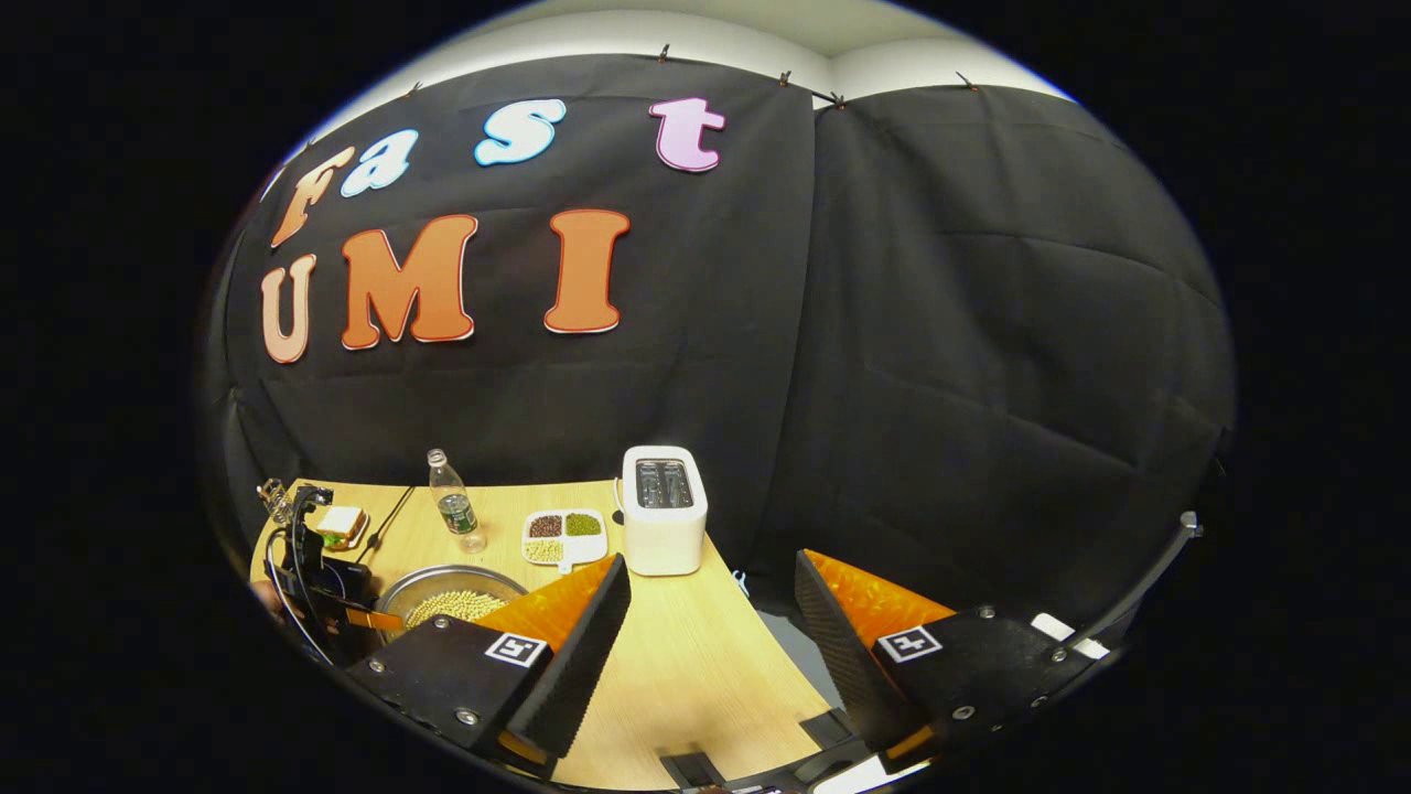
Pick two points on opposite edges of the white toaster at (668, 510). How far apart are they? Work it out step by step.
Real size ≈ 11.4 cm
Edges: (621, 510), (706, 510)
Size in the image = 706 − 621 = 85 px
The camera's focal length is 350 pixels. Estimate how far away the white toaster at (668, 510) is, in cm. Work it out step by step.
Distance from the camera = focal length × real size ÷ size in the image = 350 × 11.4 ÷ 85 = 46.9 cm
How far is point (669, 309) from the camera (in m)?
0.683
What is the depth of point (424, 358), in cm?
51.7
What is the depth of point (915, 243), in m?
0.552
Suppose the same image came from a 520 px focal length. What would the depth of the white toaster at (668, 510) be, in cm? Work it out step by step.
Distance from the camera = focal length × real size ÷ size in the image = 520 × 11.4 ÷ 85 = 69.7 cm
